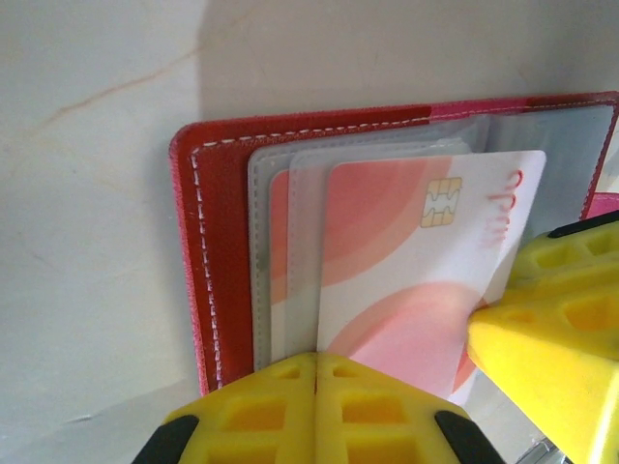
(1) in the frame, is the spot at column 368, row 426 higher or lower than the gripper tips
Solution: The spot at column 368, row 426 is lower in the frame.
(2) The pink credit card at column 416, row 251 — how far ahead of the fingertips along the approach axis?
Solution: Roughly 7 millimeters ahead of the tips.
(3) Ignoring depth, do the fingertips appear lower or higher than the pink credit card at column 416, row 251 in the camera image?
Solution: The fingertips are lower in the camera image.
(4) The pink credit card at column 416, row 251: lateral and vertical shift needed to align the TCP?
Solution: 23 millimeters right and 30 millimeters up.
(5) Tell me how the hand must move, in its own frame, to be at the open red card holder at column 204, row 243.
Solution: Looks like 20 millimeters left, 41 millimeters up and 10 millimeters back.
